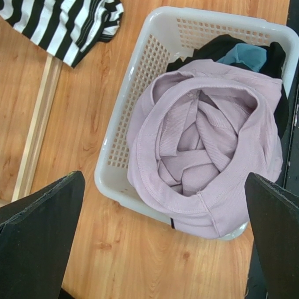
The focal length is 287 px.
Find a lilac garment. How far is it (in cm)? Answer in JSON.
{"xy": [204, 147], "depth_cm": 35.8}
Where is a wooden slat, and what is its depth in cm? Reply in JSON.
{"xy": [39, 107], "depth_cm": 62.8}
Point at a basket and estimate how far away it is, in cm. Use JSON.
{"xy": [145, 61], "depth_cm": 52.2}
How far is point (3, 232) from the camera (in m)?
0.076
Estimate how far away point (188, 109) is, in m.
0.358
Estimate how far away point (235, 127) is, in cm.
35.6
